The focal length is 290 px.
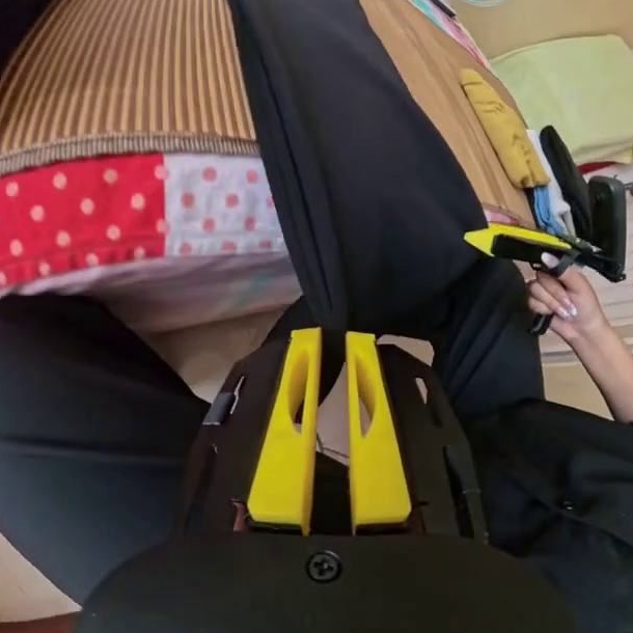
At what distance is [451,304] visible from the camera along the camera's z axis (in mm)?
457

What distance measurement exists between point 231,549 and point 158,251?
15.8cm

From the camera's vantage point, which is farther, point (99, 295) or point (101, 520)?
point (99, 295)

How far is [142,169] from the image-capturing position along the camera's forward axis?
0.430ft

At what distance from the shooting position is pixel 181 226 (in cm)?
15.7

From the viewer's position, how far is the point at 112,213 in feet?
0.42

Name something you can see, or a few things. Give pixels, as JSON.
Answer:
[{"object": "quilt", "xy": [73, 224]}, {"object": "pants", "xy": [342, 131]}, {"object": "mat", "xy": [135, 49]}]

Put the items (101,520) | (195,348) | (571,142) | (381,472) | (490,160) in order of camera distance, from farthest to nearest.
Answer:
(571,142)
(195,348)
(490,160)
(101,520)
(381,472)

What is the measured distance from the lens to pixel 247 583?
3.9 cm

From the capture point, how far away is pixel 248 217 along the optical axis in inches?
7.13

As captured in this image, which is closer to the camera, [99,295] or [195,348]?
[99,295]

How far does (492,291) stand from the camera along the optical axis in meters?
0.43

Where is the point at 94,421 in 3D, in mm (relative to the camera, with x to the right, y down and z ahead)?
(-109, 48, 114)

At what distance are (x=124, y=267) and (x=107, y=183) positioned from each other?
0.05 m

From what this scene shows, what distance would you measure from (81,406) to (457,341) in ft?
1.52

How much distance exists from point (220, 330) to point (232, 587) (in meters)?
0.69

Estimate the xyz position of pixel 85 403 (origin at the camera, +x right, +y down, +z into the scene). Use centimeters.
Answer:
(-11.6, 4.0, 11.7)

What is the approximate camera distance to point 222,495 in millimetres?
61
